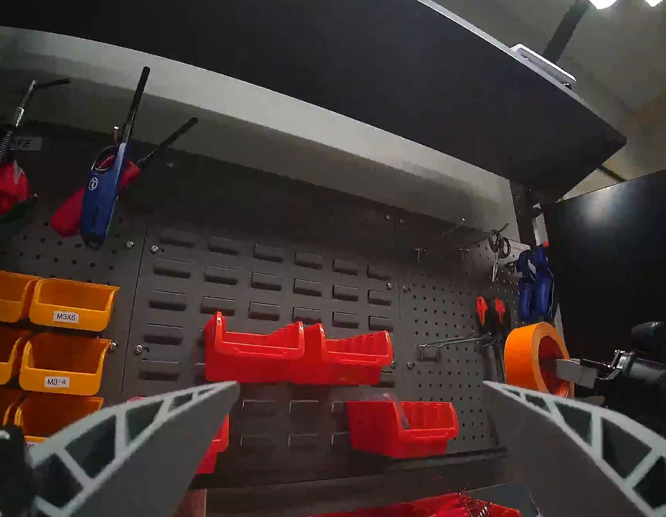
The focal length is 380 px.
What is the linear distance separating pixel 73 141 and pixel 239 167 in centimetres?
27.1

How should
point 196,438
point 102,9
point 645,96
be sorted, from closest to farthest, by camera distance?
point 196,438
point 102,9
point 645,96

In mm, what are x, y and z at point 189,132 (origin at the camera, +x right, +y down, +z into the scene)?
(-299, -265, 787)

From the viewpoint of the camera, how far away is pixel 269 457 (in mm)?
535

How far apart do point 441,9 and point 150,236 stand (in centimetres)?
58.8

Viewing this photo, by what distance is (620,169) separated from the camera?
114.0cm

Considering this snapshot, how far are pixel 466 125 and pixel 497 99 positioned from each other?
0.093 m

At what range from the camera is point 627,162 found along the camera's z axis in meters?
1.111

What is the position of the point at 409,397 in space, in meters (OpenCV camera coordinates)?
(0.141, 0.256, 0.668)

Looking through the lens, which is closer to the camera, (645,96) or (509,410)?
(509,410)

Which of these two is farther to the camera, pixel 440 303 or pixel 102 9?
pixel 440 303

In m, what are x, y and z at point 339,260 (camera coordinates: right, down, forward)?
(0.012, 0.003, 0.705)

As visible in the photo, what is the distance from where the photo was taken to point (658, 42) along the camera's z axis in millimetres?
1744

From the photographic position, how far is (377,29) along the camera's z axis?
61.2cm

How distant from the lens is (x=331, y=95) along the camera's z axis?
2.481ft

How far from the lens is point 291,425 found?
0.565 meters

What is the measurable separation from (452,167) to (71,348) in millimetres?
1035

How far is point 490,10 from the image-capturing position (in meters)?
1.693

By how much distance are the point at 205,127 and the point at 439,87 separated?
49.0 centimetres

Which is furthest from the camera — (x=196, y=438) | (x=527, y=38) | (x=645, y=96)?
(x=645, y=96)

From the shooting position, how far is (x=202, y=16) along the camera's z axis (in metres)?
0.594

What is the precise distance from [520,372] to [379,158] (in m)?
0.706

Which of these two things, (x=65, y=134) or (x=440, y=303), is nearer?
(x=65, y=134)
